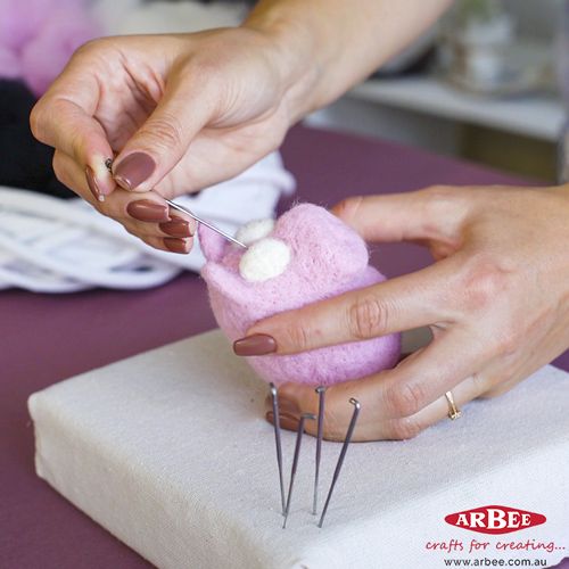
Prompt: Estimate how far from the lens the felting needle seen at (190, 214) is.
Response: 56.0 centimetres

